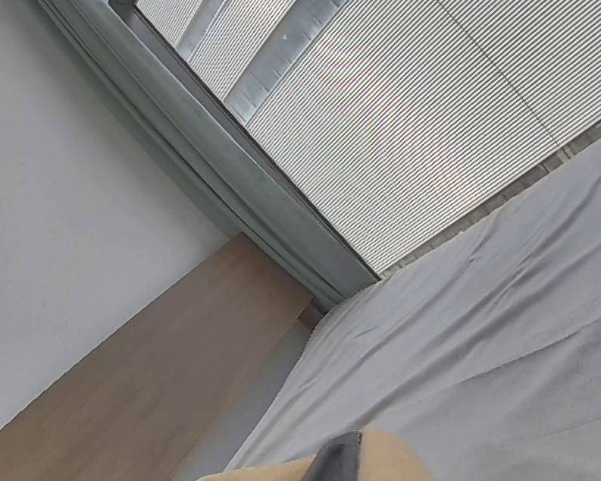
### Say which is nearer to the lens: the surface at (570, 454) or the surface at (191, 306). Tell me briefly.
That would be the surface at (570, 454).

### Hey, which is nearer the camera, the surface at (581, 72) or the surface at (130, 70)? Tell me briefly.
That's the surface at (581, 72).

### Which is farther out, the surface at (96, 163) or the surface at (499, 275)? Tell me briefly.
the surface at (96, 163)

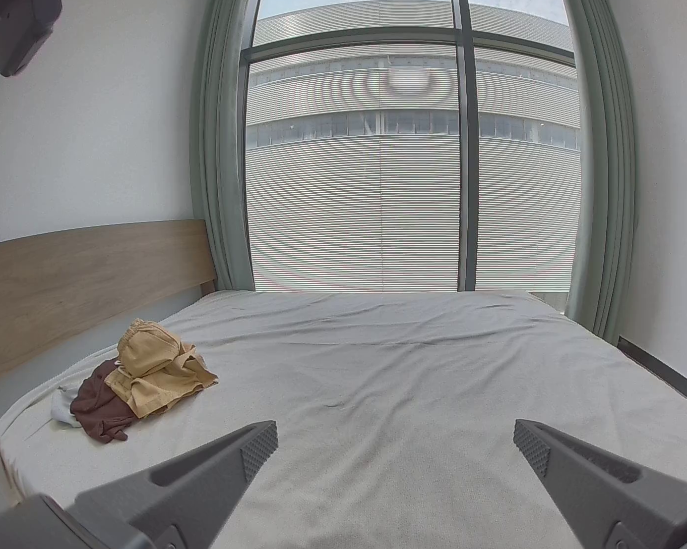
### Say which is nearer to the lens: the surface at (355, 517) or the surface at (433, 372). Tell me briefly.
That would be the surface at (355, 517).

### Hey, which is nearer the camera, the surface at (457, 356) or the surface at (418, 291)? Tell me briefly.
That's the surface at (457, 356).

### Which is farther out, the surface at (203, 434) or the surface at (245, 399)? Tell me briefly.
the surface at (245, 399)

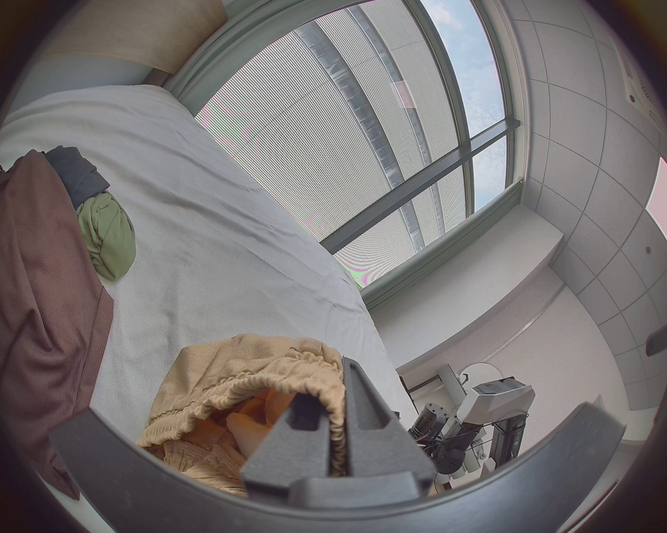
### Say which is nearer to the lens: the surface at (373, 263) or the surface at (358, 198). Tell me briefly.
That would be the surface at (358, 198).

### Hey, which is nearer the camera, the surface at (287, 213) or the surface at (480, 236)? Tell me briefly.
That's the surface at (287, 213).

